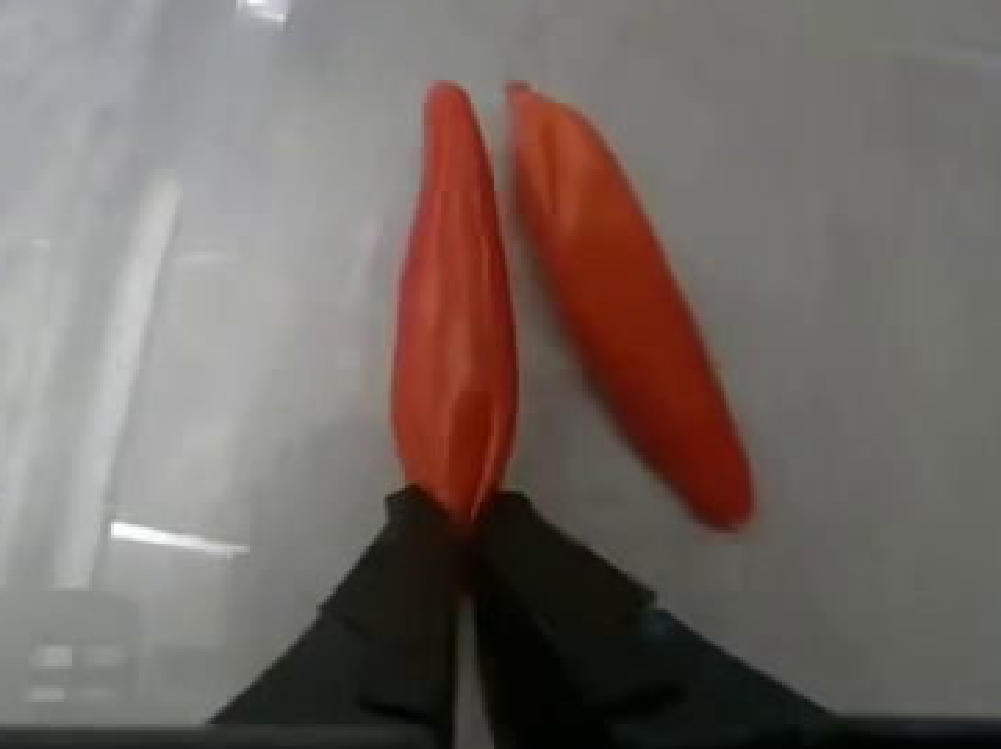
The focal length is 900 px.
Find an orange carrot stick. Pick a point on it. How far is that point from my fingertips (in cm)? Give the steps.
Where the fingertips would meet: at (451, 545), depth ≈ 11.0 cm
Orange carrot stick: at (603, 264), depth ≈ 9.8 cm
Ahead = object depth - fingertip depth = 9.8 - 11.0 = -1.2 cm
Right of the fingertips ≈ 1.6 cm
Down from the fingertips ≈ -3.3 cm
Total distance = √(ahead² + right² + down²) = √((-1.2)² + 1.6² + (-3.3)²) = 3.9 cm
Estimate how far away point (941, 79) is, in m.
0.115
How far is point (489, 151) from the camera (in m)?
0.112
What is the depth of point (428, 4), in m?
0.115
